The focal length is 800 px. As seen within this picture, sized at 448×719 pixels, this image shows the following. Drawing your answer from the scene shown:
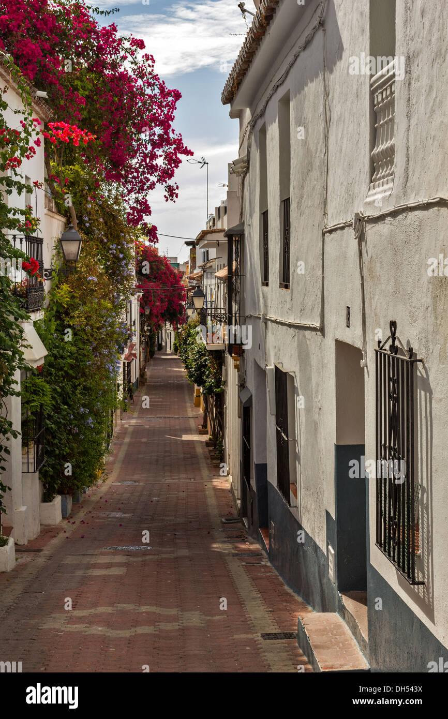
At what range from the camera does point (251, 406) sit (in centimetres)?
1366

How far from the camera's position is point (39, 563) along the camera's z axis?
37.3 feet

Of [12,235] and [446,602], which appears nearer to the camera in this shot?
[446,602]

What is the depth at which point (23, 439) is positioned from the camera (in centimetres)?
1329

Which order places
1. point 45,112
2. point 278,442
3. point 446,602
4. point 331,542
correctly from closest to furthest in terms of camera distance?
point 446,602 < point 331,542 < point 278,442 < point 45,112

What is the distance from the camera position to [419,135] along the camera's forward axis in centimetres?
441

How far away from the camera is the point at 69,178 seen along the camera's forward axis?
16578mm

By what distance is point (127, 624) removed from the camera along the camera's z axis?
7863mm

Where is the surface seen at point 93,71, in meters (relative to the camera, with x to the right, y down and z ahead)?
(-2.80, -6.18, 17.11)

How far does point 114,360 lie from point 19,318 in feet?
22.7

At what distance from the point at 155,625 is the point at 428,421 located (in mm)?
4592

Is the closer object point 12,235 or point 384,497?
point 384,497

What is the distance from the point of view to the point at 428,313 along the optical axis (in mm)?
4234

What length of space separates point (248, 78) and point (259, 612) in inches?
286

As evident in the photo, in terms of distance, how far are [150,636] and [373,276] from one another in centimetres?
409

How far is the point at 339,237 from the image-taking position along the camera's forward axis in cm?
666

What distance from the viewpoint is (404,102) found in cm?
467

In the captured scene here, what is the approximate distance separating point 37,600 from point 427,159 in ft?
22.5

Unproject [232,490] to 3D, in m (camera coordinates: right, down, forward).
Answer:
(0.19, 3.15, 19.12)

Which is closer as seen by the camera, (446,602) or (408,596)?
(446,602)

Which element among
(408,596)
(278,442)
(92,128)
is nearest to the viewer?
(408,596)

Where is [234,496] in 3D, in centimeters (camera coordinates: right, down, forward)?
(23, 314, 1830)

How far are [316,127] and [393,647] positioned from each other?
15.8 ft
